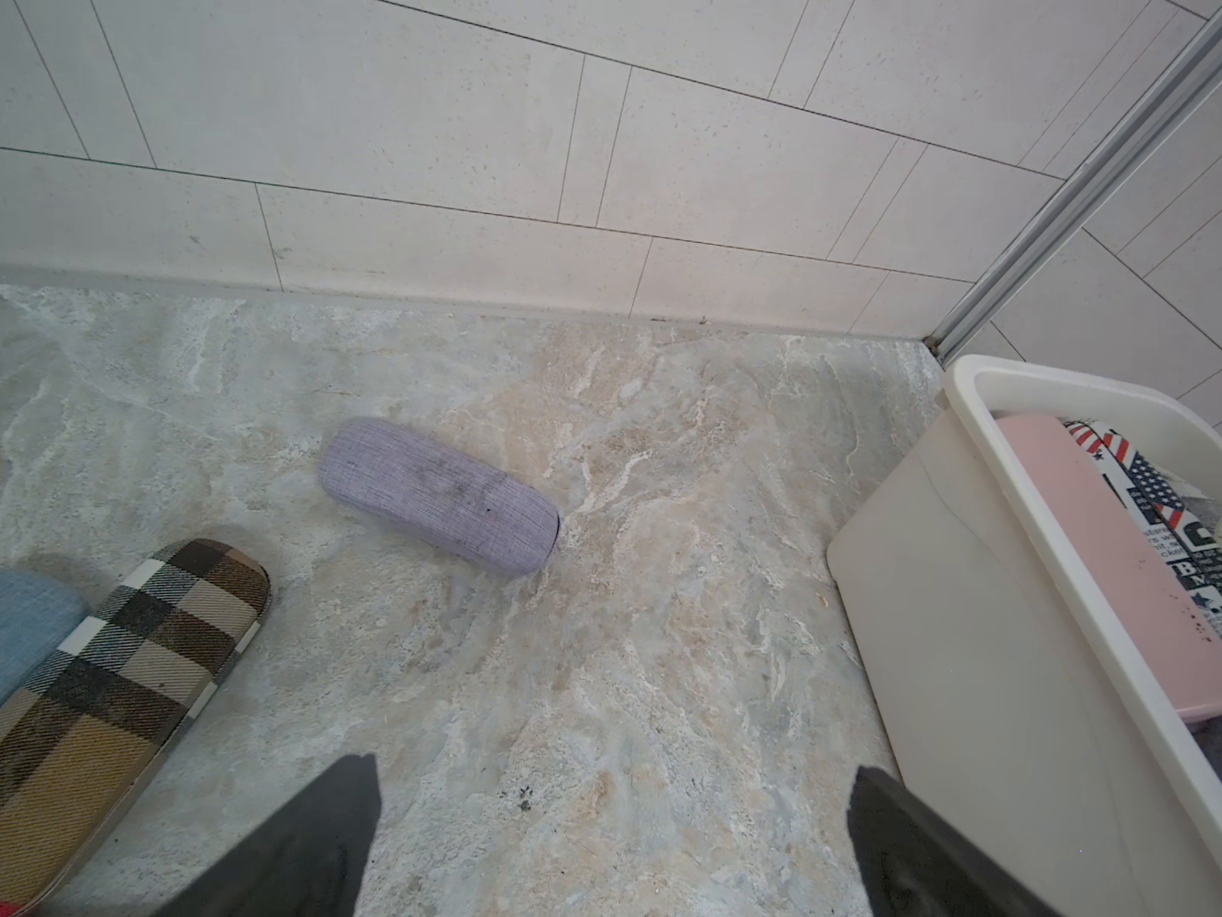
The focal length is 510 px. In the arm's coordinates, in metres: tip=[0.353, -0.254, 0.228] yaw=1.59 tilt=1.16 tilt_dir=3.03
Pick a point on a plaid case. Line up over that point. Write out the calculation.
Plaid case: at (17, 807)
Where the gripper would land: (501, 862)
Offset right in the image ≈ -0.195 m
Offset up in the image ≈ 0.012 m
Image right, in the arm's axes = (cos(yaw), sin(yaw)) = (cos(1.59), sin(1.59)) = (-0.019, 1.000)
Image up, in the arm's axes = (-sin(yaw), cos(yaw)) = (-1.000, -0.019)
Move = offset right * image right + offset up * image up = -0.195 * (-0.019, 1.000) + 0.012 * (-1.000, -0.019) = (-0.008, -0.195) m
Goal = tip + move = (0.353, -0.254) + (-0.008, -0.195) = (0.345, -0.449) m
Distance to move = sqrt((-0.008)^2 + (-0.195)^2) = 0.195 m
Lined up before moving (within 0.02 m)? 0.195 >= 0.02, so no
